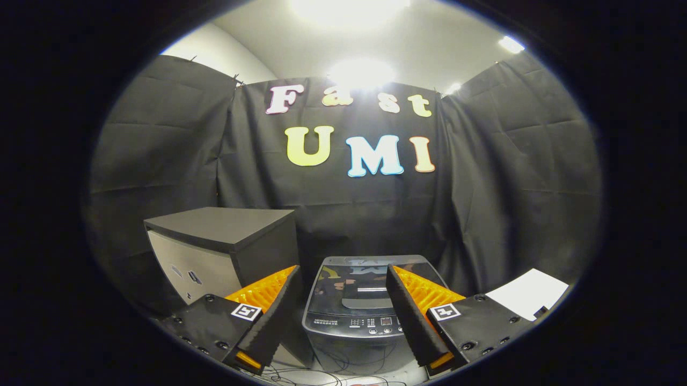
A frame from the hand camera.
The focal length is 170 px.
how far is the spot at <382, 89> from the spot at <421, 147> in real life
Answer in centimeters.
=> 64.0
how far is the spot at <382, 199> from the spot at <236, 305> in real life
Answer in centimeters.
=> 103.9
how far is the spot at <409, 115> from the spot at <422, 162> in real life
Answer in centimeters.
=> 43.7
Compute the depth of the spot at <236, 305> in camera coordinates. Answer in centimeters.
=> 6.0
